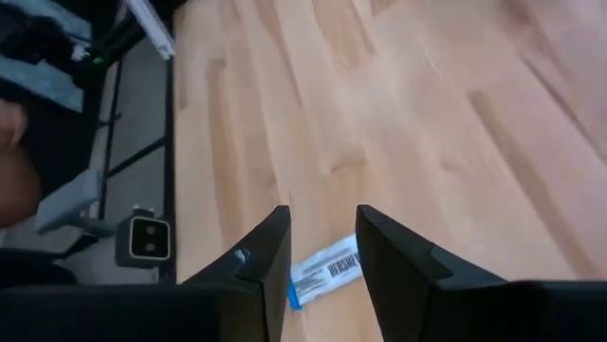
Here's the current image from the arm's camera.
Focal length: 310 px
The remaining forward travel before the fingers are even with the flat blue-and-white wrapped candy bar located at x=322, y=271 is 9.3 cm.
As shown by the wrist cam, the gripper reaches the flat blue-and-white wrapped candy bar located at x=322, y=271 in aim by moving down.
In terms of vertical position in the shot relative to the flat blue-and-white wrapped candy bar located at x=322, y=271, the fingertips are further up.
